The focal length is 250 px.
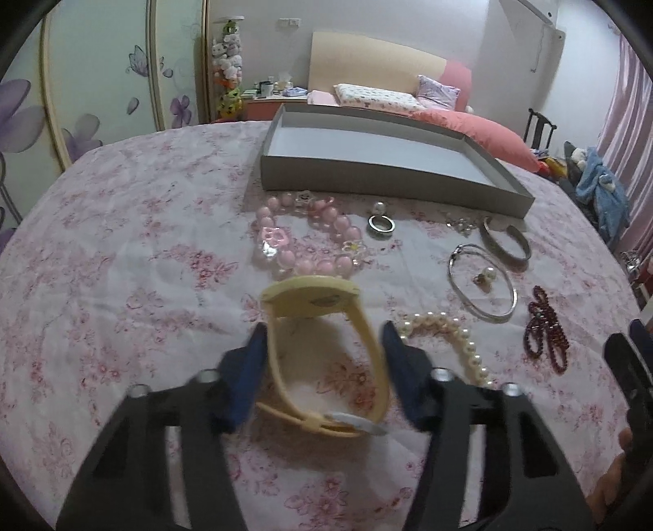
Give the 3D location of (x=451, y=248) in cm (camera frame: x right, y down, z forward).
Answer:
(10.6, -1.5, 19.1)

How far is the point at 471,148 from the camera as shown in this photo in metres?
0.345

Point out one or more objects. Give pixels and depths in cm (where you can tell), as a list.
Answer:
- tabletop [123, 266]: 14.4 cm
- thin silver bangle [484, 284]
- yellow watch [323, 347]: 12.8 cm
- pink bead bracelet [306, 241]
- white pearl bracelet [453, 339]
- wide silver cuff [506, 245]: 20.7 cm

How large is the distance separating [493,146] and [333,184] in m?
1.229

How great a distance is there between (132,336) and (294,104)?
1.178 ft

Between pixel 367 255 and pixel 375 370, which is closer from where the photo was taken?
pixel 375 370

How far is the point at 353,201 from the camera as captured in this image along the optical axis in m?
0.216

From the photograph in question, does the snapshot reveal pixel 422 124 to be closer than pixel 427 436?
No

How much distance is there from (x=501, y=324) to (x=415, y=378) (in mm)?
120

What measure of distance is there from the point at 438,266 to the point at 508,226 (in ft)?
0.446

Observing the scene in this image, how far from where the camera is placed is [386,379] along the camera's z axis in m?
0.104

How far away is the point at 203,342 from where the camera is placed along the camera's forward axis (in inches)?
4.75

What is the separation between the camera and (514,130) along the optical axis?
1.925m

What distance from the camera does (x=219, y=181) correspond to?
221 mm

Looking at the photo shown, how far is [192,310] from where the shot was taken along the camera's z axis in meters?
0.132

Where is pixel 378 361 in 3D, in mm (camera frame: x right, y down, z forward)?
(25, 44, 109)

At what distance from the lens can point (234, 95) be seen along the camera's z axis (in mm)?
1527

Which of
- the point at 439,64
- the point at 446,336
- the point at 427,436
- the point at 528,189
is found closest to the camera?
the point at 427,436
